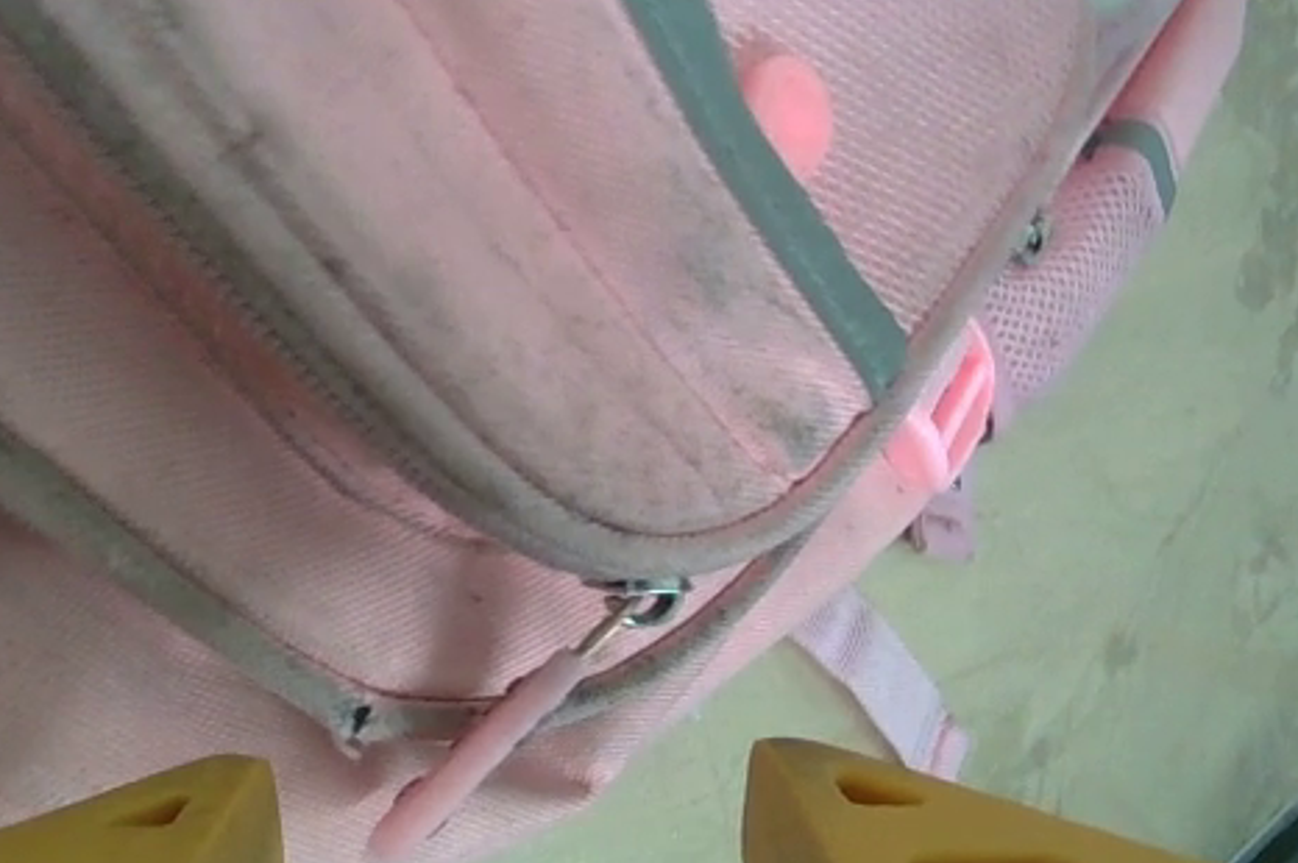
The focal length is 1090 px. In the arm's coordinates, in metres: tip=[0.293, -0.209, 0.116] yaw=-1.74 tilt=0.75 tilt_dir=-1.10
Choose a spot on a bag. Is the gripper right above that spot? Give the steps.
Bag: pixel (310, 154)
Going straight down, the gripper lands at: (363, 718)
Error right in the image: about -0.016 m
Error up in the image: about 0.054 m
Image right, in the arm's axes = (cos(yaw), sin(yaw)) = (cos(-1.74), sin(-1.74)) = (-0.168, -0.986)
Image up, in the arm's axes = (-sin(yaw), cos(yaw)) = (0.986, -0.168)
Move = error right * image right + error up * image up = -0.016 * (-0.168, -0.986) + 0.054 * (0.986, -0.168) = (0.056, 0.007) m
New position = tip + move = (0.293, -0.209) + (0.056, 0.007) = (0.349, -0.202) m
Length of the move = sqrt(0.056^2 + 0.007^2) = 0.056 m
Lined up (within 0.02 m)? 0.056 >= 0.02, so no
